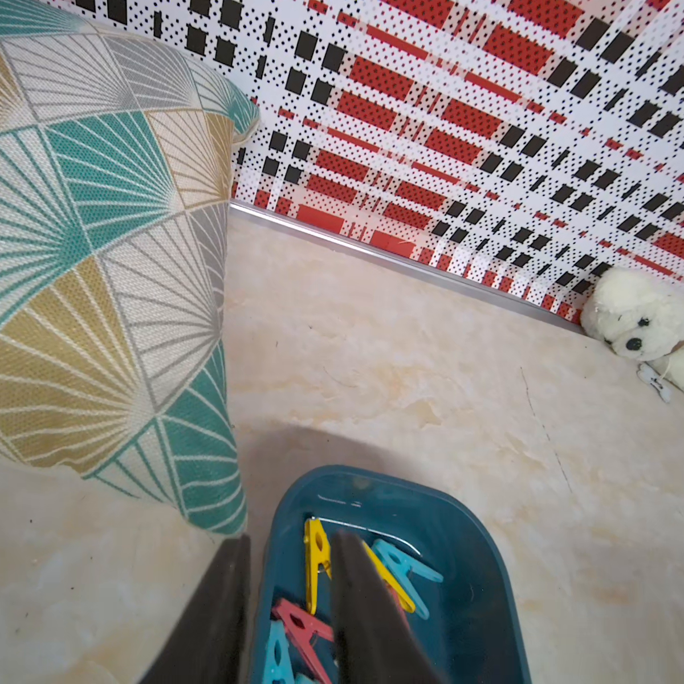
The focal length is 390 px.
Query: whats the distance gripper tips -> the light blue clothespin at (397, 561)
I need it in metres. Tell me briefly.
Result: About 0.249 m straight-line.
Query: Is the yellow clothespin at (317, 549) leftward or rightward of the gripper? Tell me briefly.
Result: Should be right.
Query: How far off is the red clothespin at (306, 628) from whoever took this picture? I need it in metres. Tell me briefly.
Result: Estimated at 0.249 m.
Query: Forward gap along the gripper's axis between gripper tips and the yellow clothespin at (317, 549)? I need it in metres. Tell me briefly.
Result: About 0.123 m along the axis.
